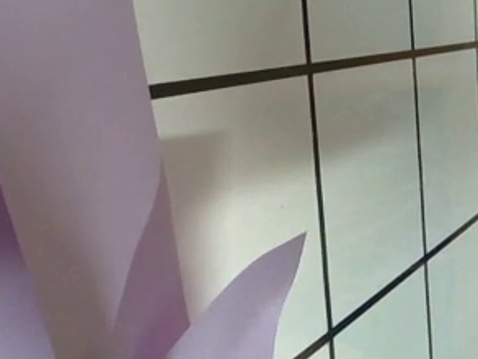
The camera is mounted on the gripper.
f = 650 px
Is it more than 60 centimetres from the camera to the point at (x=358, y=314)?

No

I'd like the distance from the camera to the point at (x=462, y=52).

Roughly 14.7 inches

